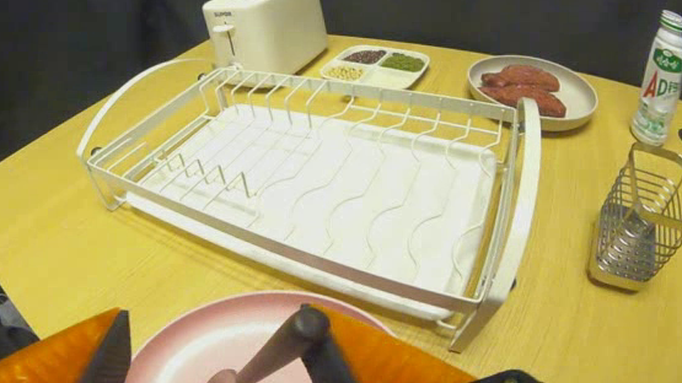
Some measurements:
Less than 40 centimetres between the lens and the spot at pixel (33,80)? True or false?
false
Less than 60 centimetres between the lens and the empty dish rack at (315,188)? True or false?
true
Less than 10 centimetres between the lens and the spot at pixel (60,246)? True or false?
false
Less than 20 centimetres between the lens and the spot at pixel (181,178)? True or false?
false
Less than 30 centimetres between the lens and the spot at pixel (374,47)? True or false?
false
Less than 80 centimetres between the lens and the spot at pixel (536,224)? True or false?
true
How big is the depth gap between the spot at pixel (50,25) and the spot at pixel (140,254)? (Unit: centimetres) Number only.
36.7
